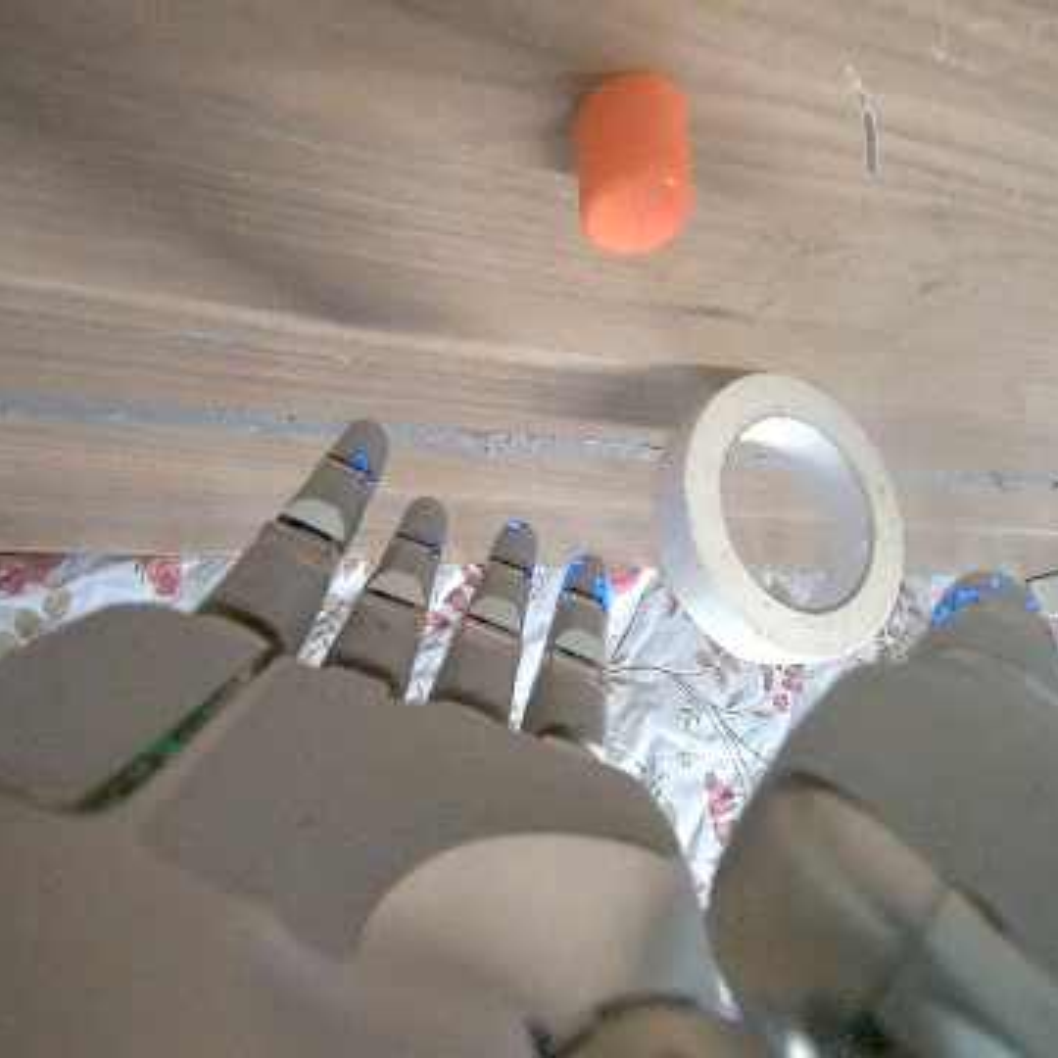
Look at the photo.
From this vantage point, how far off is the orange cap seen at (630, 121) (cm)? 14.2
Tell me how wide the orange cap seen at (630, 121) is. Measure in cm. 2.4
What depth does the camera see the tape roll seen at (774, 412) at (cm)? 27.1
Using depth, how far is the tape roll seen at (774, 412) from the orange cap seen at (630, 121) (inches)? 6.1
